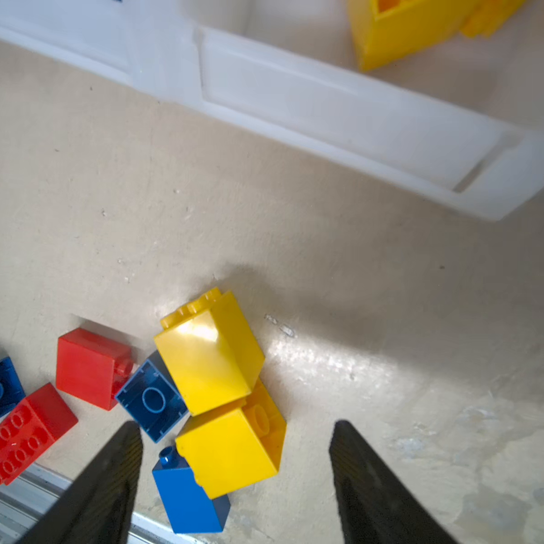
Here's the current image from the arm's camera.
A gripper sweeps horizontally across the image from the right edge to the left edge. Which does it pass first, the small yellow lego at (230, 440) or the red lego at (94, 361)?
the small yellow lego
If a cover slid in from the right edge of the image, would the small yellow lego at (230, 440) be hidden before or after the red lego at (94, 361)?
before
